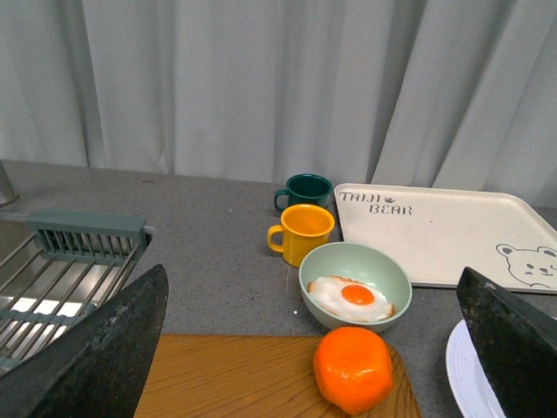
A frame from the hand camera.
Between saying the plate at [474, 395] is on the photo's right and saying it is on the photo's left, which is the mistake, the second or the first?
the second
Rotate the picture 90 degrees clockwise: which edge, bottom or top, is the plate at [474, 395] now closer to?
bottom
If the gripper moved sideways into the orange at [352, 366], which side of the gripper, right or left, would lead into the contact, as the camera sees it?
right
